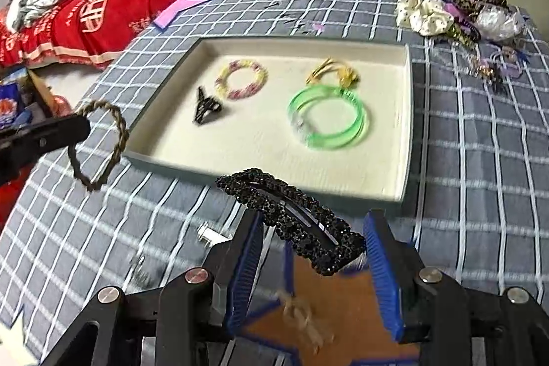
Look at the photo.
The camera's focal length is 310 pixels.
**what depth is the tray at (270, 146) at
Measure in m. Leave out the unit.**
0.30

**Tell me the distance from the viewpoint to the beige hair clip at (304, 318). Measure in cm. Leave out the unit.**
20

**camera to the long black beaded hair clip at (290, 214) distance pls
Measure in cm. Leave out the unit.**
13

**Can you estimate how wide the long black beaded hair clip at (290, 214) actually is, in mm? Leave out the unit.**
21

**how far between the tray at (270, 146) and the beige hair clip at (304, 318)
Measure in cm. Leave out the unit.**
17

